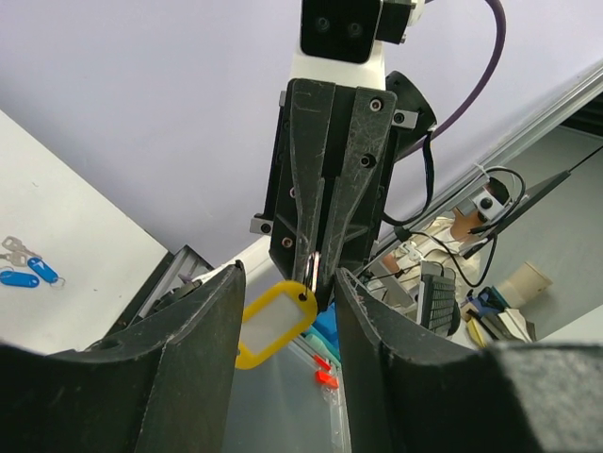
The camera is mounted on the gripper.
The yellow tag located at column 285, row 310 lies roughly 1.5cm from the fingertips.
